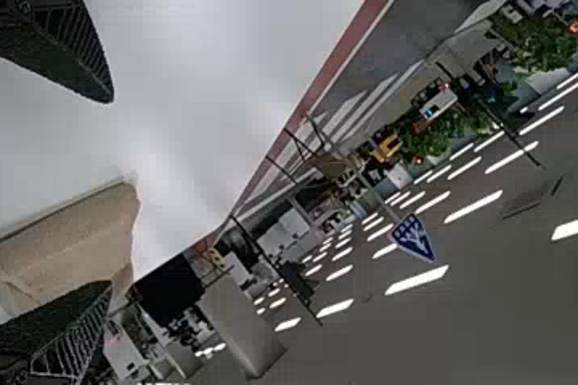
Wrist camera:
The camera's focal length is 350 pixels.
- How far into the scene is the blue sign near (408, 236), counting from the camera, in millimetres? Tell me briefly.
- The blue sign near (408, 236) appears at a camera distance of 3439 mm.
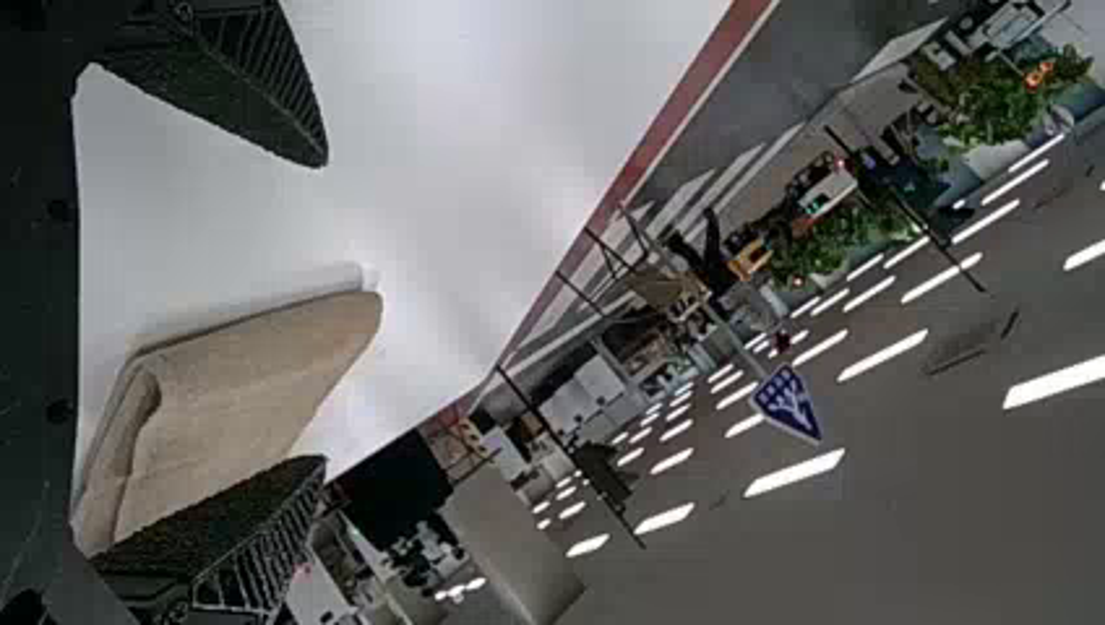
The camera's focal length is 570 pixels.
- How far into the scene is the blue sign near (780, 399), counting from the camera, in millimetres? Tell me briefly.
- The blue sign near (780, 399) appears at a camera distance of 3512 mm.
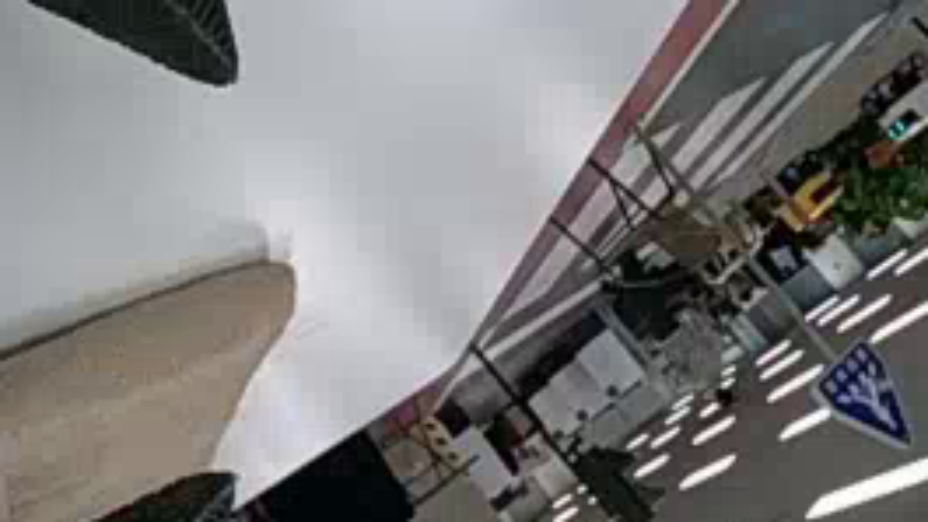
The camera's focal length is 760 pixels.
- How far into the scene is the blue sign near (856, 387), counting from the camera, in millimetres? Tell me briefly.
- The blue sign near (856, 387) appears at a camera distance of 3503 mm.
